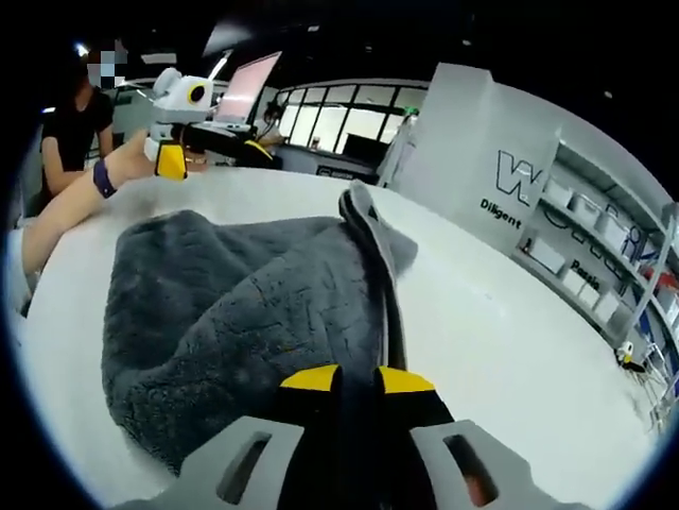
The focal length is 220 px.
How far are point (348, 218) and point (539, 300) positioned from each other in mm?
562

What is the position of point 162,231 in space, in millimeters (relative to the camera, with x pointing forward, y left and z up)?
(160, 184, 35)

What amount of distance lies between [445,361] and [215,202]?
0.384 m

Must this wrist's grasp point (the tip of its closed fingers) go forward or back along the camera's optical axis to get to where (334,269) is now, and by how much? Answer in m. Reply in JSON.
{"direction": "forward", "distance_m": 0.039}

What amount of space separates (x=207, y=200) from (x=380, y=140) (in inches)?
149.39

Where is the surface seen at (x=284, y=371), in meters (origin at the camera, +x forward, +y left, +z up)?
(0.104, 0.035, -0.054)

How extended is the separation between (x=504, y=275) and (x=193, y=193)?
0.720m

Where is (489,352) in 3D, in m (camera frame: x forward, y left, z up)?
(0.203, -0.153, -0.095)

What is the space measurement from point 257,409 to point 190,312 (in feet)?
0.252

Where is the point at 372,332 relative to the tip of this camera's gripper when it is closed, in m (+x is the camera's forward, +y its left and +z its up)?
(0.018, -0.003, 0.011)

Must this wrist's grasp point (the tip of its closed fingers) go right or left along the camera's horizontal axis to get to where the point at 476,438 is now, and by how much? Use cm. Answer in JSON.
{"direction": "right", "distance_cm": 3.2}

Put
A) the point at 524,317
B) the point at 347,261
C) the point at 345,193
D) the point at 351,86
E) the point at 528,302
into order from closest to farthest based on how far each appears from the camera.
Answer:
1. the point at 347,261
2. the point at 345,193
3. the point at 524,317
4. the point at 528,302
5. the point at 351,86

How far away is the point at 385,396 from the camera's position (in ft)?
0.261

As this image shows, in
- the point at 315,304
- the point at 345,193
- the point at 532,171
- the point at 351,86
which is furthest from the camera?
the point at 351,86

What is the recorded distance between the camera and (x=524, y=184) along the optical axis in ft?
5.750

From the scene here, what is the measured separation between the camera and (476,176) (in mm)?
2094

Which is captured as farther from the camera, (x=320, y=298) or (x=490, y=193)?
(x=490, y=193)

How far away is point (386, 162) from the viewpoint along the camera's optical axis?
2341 mm

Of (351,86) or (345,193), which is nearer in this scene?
(345,193)

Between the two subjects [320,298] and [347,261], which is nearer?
[320,298]

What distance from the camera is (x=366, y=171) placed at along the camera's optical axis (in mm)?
2454

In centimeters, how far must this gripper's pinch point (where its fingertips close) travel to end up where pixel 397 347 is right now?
1.9

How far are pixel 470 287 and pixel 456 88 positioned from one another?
2823 mm

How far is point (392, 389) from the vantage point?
0.083 metres

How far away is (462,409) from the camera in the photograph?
133 millimetres

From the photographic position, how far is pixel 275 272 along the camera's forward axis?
138 millimetres

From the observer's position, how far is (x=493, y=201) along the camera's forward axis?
6.699 ft
